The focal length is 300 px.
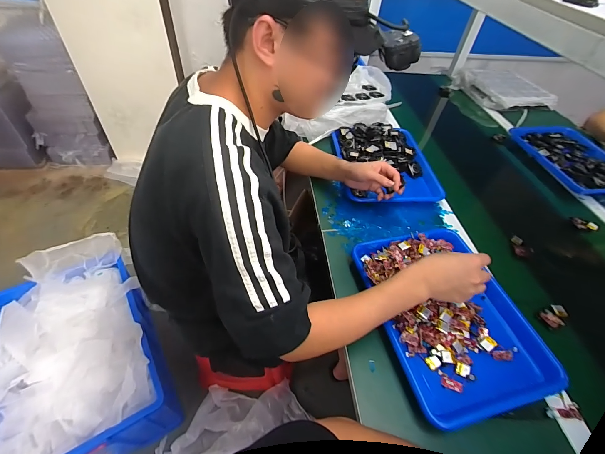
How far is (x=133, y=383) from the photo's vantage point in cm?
78.5

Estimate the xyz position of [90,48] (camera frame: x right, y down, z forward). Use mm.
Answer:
(-900, -755, 1272)

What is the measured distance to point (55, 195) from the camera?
1.54 m

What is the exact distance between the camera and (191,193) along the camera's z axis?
38.7 cm

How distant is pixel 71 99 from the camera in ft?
4.87

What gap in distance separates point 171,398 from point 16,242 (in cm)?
108.5

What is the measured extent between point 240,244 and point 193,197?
8.6 cm

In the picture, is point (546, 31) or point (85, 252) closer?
point (546, 31)

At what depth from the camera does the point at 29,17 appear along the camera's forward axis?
1334 millimetres

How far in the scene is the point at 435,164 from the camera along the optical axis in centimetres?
92.6

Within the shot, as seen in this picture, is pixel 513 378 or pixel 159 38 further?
pixel 159 38

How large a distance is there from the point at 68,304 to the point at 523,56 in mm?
2093

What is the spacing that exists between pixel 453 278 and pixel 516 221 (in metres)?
0.75

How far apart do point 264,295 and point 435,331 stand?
29.2cm

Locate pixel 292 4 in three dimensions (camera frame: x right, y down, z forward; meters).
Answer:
(-0.013, -0.274, 0.370)

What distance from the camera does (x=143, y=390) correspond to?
0.78 metres

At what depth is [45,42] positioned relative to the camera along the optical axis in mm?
1308

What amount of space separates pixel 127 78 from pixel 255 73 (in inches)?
49.79

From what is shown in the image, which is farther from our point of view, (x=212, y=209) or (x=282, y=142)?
(x=282, y=142)

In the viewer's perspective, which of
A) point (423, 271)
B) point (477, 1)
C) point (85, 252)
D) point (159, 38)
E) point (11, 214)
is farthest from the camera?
point (11, 214)

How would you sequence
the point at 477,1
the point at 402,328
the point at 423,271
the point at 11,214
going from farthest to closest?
the point at 11,214, the point at 477,1, the point at 402,328, the point at 423,271

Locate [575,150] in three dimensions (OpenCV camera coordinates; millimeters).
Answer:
(764, -213, 839)

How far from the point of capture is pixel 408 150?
2.696ft
